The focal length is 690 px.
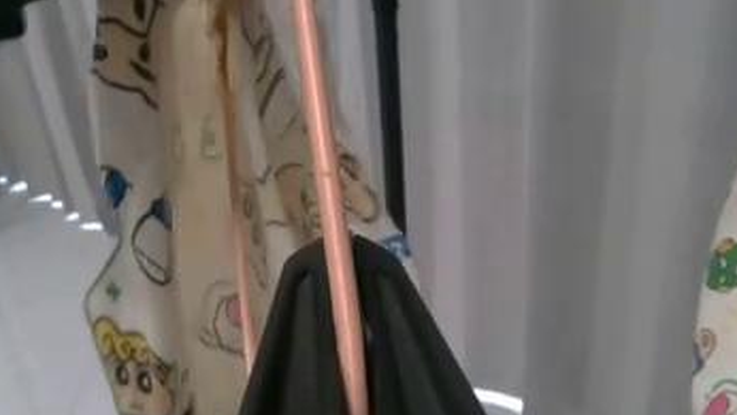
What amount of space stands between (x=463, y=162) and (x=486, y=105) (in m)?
0.147

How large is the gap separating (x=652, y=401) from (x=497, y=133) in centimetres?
63.0

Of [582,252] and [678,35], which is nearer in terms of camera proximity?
[678,35]

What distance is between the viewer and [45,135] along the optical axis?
282.7 cm

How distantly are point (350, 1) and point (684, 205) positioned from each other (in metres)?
0.763

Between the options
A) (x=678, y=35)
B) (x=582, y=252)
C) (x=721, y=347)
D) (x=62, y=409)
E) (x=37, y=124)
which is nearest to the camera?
(x=721, y=347)

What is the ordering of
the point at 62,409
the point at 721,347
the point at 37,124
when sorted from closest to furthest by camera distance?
the point at 721,347 → the point at 62,409 → the point at 37,124

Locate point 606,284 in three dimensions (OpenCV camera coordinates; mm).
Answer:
(460, 155, 1415)

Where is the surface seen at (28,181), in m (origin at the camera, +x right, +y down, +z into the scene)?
(-1.685, -0.134, 3.247)

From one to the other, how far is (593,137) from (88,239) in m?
2.082

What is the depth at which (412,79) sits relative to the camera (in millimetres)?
1515

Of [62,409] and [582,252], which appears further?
[62,409]

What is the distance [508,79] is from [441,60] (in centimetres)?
15.1

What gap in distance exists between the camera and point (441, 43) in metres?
1.436

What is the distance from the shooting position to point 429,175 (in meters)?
1.607

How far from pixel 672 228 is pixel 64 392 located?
1582mm

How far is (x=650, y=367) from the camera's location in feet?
4.656

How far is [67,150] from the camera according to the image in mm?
2755

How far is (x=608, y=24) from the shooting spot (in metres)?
1.206

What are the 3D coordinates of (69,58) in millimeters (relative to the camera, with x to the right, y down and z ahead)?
(-1076, -537, 2406)

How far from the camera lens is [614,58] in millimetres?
1222

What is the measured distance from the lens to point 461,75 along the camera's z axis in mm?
1437

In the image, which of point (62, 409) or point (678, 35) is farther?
point (62, 409)
